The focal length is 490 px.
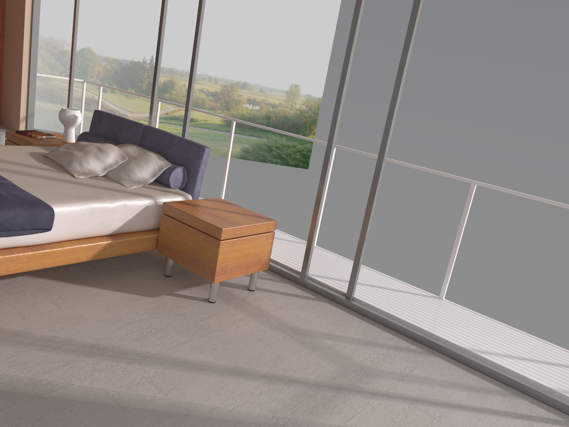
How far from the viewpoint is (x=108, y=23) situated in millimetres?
21699

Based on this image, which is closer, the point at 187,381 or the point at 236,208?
the point at 187,381

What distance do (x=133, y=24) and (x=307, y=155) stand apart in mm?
10061

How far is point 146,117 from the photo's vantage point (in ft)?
75.8

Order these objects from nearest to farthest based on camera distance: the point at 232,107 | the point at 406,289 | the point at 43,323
the point at 43,323, the point at 406,289, the point at 232,107

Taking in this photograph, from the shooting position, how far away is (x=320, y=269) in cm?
423

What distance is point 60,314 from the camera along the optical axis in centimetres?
291

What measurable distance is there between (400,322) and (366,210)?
0.84 meters

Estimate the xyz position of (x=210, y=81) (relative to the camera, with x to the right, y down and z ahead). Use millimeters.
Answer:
(-3466, -6213, 23200)

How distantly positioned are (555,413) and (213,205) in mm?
2575

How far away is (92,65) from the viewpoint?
22053 millimetres

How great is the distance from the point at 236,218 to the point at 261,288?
2.12 ft

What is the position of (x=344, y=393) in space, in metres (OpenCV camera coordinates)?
(0.32, 0.97, 2.65)

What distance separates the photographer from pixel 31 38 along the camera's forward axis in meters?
6.45

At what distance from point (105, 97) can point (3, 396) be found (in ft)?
73.3

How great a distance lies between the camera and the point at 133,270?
370cm

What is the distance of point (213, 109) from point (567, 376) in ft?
71.9

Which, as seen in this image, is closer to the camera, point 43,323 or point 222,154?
point 43,323

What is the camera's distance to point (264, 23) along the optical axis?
22925 millimetres

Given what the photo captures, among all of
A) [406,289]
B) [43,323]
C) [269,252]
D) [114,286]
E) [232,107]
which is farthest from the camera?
[232,107]

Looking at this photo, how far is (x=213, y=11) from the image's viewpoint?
22380 mm

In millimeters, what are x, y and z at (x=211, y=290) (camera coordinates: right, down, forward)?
(-499, 529, 3388)

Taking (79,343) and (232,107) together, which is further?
(232,107)
